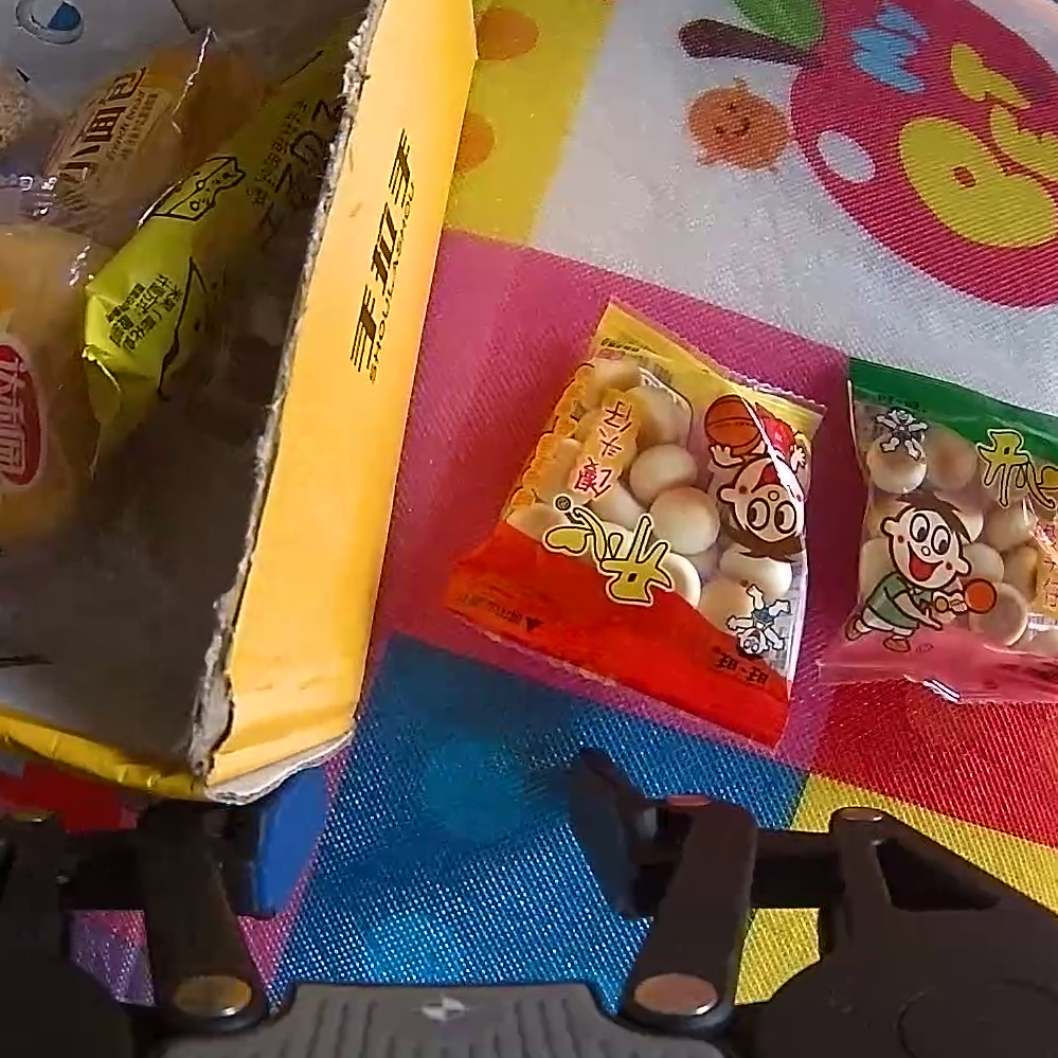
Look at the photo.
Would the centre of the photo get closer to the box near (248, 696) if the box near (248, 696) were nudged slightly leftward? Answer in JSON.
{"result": "no"}
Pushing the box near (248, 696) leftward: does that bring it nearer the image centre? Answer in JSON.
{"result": "no"}
